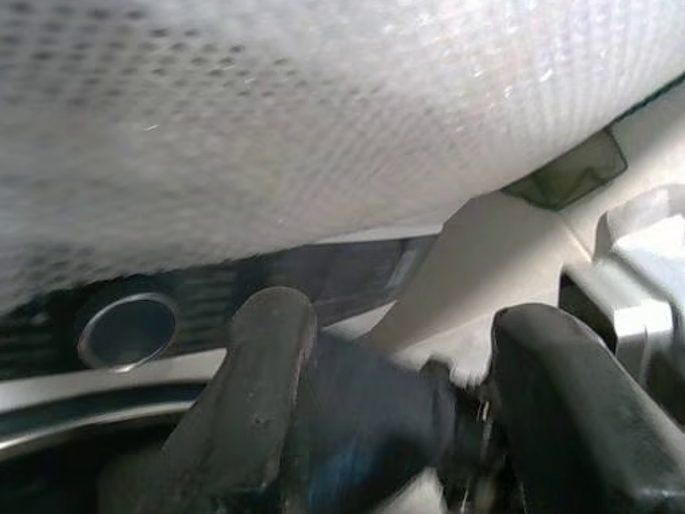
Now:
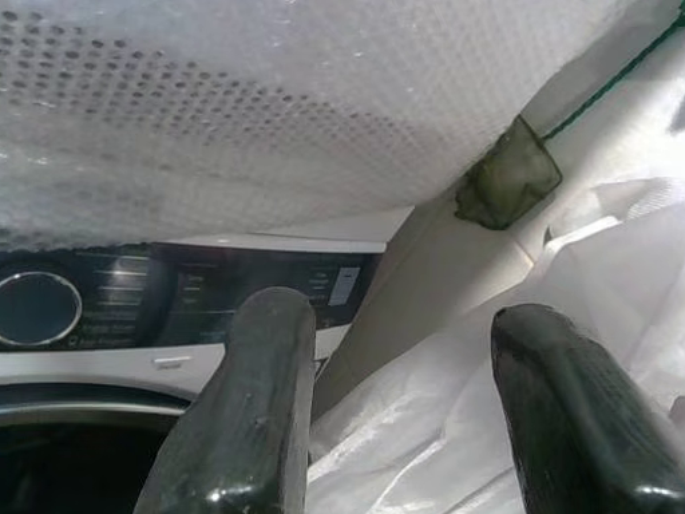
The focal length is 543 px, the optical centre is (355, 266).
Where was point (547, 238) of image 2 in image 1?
[603, 229]
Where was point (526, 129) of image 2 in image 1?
hidden
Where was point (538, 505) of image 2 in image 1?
on the gripper
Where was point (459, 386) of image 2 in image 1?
hidden
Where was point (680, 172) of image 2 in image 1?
out of view
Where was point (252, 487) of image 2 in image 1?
on the gripper
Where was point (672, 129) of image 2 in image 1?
out of view
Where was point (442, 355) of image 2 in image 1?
hidden
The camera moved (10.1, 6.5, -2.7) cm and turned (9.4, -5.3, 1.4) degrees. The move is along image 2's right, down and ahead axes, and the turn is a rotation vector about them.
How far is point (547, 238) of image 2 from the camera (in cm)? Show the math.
In image 1: (603, 229)
Lens distortion: small
With the camera's turn undone = (603, 229) rotated by (-9.4, 5.3, -1.4) degrees = (667, 312)
Shift in x = 667 - 547 = 120 px
Pixels from centre = 667 - 355 = 312 px
Depth = (focal length · move right - pixels from centre · move ahead) / shift = (543 · 10.1 - 312 · (-2.7)) / 120 = (5484.3 - (-842.4)) / 120 = 6326.7 / 120 = 52.7 cm
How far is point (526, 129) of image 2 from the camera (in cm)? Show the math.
In image 1: hidden, so can't triangulate
Estimated depth ≈ 52.9 cm
